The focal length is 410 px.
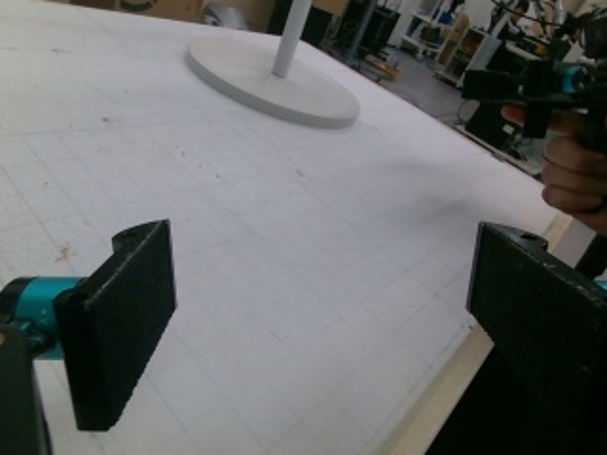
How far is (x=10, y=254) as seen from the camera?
6.58 inches

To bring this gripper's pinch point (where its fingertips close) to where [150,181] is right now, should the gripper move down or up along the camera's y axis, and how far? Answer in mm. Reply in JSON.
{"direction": "up", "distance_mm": 35}

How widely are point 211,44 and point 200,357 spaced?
40.9 centimetres

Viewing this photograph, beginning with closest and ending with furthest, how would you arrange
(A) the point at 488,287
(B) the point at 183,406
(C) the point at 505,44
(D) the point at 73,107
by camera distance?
(A) the point at 488,287
(B) the point at 183,406
(D) the point at 73,107
(C) the point at 505,44

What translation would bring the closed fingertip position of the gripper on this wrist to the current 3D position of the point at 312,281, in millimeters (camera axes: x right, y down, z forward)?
(1, 23, 117)

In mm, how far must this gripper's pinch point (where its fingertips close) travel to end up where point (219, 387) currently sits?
81

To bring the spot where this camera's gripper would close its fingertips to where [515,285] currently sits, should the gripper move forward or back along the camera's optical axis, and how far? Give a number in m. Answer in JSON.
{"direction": "back", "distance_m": 0.025}

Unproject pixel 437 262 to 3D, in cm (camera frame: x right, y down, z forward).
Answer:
(9.5, 2.5, 30.0)

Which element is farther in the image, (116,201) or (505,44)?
(505,44)

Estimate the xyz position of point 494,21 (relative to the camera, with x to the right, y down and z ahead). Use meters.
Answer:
(1.860, -2.016, 4.096)

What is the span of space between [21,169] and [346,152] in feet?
0.886

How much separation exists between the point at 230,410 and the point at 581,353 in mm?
122

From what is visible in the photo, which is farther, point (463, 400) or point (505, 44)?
point (505, 44)

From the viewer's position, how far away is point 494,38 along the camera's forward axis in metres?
4.036

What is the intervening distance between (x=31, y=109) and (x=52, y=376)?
0.667 feet

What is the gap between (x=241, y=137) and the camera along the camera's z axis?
0.337m

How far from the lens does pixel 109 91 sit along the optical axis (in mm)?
312

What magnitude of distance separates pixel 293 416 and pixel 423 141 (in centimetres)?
43.5

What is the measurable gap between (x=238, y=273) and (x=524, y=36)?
440.2cm

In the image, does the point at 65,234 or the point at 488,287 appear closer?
the point at 488,287

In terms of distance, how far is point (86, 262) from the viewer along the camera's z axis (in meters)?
0.180

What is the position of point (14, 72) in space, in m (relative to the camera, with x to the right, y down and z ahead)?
(-0.207, -0.111, 0.283)

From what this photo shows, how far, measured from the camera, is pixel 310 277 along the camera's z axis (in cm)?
23.2

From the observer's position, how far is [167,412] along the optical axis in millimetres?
144

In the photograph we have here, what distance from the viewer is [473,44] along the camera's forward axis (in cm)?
420.9

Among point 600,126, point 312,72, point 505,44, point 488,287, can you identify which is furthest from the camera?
point 505,44

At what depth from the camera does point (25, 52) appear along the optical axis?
0.314 meters
